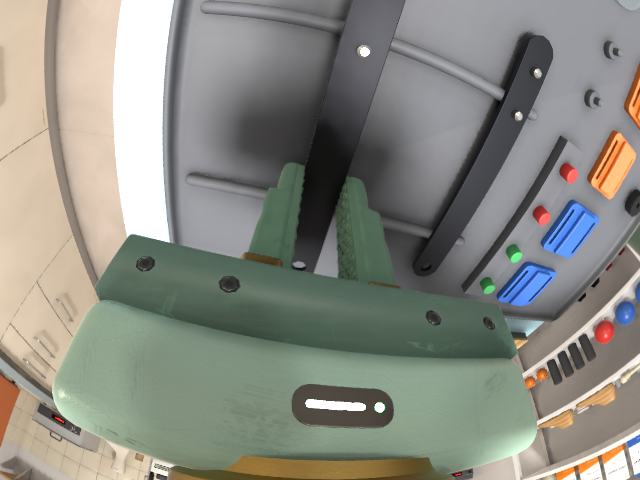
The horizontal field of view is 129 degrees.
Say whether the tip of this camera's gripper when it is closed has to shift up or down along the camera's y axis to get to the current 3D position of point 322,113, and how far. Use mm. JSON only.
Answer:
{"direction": "up", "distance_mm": 28}

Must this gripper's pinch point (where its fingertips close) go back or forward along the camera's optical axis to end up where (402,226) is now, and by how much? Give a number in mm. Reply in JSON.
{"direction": "forward", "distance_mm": 41}

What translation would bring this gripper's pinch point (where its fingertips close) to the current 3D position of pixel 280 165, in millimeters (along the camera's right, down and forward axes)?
(-25, -18, 22)

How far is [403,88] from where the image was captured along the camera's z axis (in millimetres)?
138

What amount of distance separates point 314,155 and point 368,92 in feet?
0.131

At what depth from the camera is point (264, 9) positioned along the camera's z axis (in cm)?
10.6

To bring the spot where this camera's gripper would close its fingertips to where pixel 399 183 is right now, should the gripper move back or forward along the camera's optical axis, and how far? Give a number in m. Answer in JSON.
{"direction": "forward", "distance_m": 0.028}

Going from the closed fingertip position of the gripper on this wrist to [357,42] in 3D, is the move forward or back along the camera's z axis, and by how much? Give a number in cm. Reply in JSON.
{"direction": "back", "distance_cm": 5.2}

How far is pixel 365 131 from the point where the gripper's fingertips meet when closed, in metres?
0.044

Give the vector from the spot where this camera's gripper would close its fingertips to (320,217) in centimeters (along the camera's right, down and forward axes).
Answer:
(0.0, 1.6, 0.6)

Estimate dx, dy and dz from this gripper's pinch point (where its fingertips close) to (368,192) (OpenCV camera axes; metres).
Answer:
(0.032, -0.003, 0.034)

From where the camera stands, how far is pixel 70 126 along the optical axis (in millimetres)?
837

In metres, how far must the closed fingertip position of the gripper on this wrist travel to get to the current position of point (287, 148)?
0.036

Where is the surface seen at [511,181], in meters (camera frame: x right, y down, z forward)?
(0.139, -0.043, 0.171)

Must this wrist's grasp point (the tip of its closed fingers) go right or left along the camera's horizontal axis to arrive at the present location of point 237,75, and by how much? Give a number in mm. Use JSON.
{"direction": "left", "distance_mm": 46}

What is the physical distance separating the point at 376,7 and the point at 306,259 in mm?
143

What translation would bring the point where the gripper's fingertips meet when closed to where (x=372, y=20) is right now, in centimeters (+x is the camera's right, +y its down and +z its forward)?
(2.1, -6.1, -5.9)

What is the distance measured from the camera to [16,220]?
66.4cm

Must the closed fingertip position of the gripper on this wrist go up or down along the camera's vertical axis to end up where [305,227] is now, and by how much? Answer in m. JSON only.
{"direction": "down", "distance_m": 0.022}

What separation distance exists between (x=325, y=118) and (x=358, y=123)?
0.60 inches
